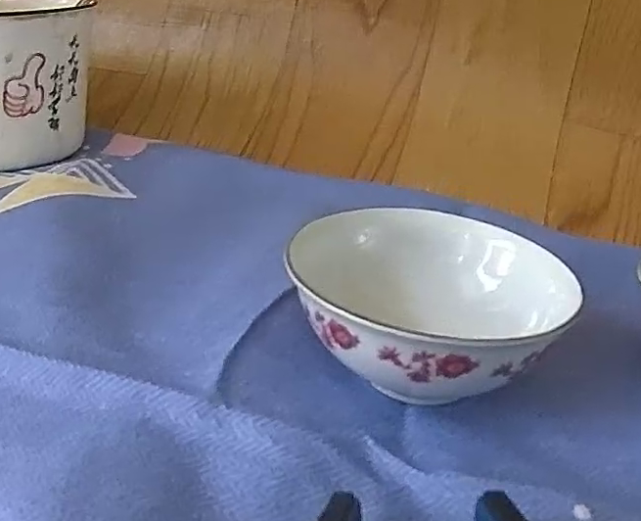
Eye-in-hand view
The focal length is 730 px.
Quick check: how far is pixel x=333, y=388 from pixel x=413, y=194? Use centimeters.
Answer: Approximately 19.3 centimetres
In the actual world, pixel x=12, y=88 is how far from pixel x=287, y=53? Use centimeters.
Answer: Approximately 18.0 centimetres
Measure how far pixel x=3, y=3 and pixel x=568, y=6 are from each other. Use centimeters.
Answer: Approximately 34.6 centimetres
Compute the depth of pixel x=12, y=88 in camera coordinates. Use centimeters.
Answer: Approximately 35.6 centimetres
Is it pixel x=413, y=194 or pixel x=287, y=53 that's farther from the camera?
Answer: Pixel x=287, y=53
